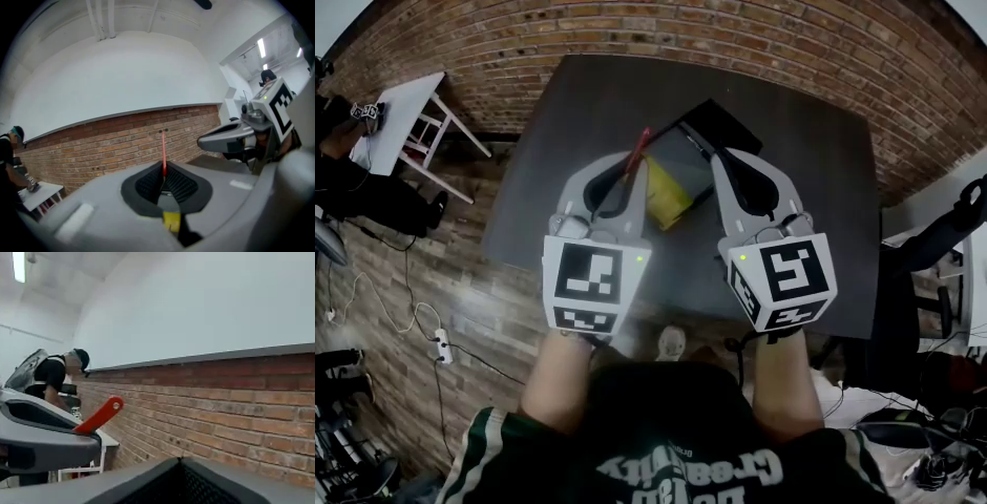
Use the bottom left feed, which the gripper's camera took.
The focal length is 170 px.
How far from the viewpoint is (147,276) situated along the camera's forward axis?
4.378 ft

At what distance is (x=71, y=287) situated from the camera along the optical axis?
3057 mm

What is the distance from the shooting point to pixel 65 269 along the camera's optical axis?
2.52 meters

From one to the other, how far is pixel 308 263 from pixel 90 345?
7.848 feet

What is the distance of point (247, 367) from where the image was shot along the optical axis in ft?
2.22

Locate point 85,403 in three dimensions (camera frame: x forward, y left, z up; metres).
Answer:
(2.505, 1.080, -0.371)

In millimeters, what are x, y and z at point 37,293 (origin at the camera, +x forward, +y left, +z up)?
(3313, 2753, 1848)

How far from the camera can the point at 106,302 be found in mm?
2145

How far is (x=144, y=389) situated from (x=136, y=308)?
26.32 inches

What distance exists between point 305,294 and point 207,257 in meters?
0.60

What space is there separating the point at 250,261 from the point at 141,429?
3.943ft

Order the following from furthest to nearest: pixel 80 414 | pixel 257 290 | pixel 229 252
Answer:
pixel 80 414 → pixel 229 252 → pixel 257 290

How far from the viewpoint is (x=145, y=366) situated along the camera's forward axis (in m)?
1.33

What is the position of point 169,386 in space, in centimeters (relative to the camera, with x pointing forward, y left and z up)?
(106.7, -7.3, -5.0)

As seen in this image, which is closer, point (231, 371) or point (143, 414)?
point (231, 371)

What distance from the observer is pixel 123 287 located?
5.711 ft

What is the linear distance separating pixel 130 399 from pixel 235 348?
1018 mm

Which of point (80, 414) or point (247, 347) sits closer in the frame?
point (247, 347)

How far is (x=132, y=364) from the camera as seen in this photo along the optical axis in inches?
49.98

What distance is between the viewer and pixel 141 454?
1.18m

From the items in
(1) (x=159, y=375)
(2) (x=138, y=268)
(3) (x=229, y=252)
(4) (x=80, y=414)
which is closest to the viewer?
(3) (x=229, y=252)

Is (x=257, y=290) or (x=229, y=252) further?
(x=229, y=252)

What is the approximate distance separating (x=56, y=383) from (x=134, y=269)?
134.4 centimetres
